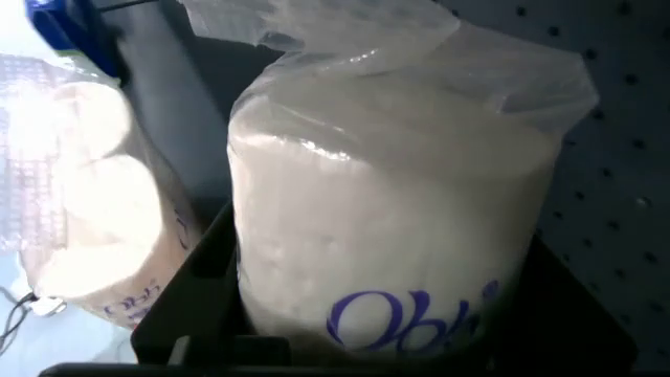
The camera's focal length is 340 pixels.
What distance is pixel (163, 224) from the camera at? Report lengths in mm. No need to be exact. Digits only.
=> 192
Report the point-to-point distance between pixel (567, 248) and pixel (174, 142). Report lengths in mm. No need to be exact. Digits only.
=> 410
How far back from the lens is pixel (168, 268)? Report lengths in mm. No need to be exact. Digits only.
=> 196
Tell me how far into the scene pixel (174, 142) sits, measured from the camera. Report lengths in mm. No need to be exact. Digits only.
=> 418
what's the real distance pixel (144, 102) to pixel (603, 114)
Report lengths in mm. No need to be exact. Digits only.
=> 491
